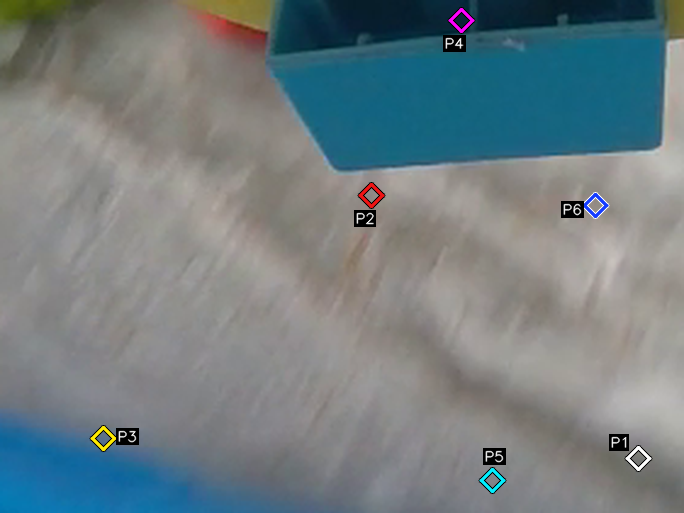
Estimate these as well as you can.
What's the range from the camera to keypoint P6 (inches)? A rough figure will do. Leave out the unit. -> 9
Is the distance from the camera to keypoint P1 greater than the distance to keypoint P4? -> Yes
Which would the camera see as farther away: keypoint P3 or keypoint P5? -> keypoint P3
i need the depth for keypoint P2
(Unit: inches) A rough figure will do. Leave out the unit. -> 10
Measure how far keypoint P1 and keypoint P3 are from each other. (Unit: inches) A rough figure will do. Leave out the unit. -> 6
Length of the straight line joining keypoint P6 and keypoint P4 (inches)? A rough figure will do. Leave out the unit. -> 6
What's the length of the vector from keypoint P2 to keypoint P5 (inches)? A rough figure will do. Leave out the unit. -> 3
